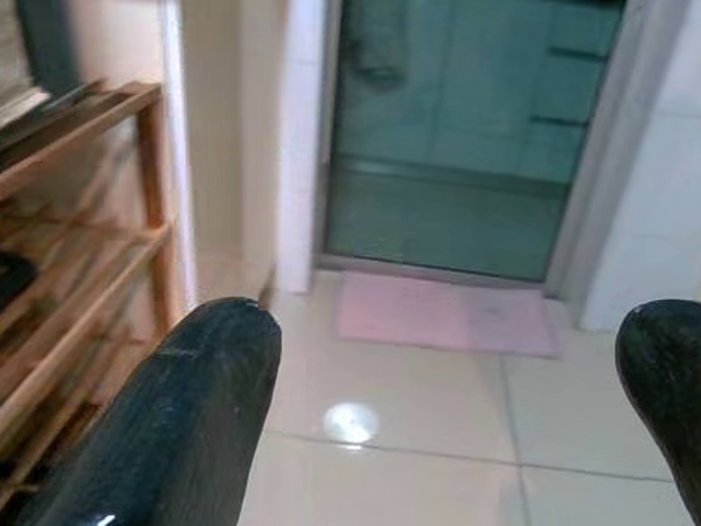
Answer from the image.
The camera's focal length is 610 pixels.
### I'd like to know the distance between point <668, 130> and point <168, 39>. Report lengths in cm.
I get 94.8 cm.

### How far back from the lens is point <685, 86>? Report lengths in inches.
Close to 44.7 in.

